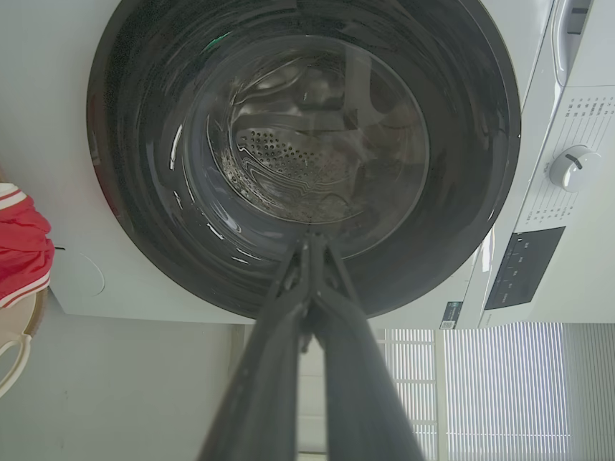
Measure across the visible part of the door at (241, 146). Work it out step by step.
Actual size ≈ 49.4 cm
Edge pixels: (89, 146), (519, 146)
Size in pixels = 519 - 89 = 430 px
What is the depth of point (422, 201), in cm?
45.5
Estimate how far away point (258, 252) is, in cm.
53.1
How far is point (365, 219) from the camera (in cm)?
50.9
